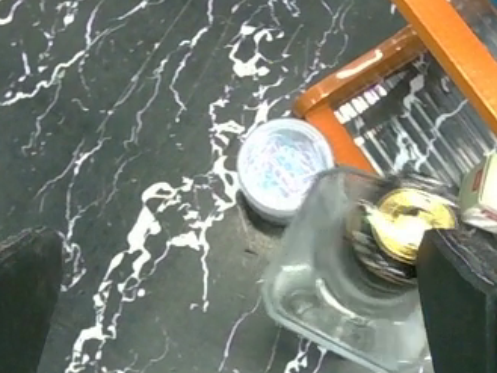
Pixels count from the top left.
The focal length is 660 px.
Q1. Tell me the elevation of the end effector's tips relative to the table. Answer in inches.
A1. I'd estimate 11.3 in.

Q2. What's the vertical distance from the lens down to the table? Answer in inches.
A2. It's 17.2 in up.

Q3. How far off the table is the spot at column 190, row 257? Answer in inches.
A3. Its height is 0.0 in.

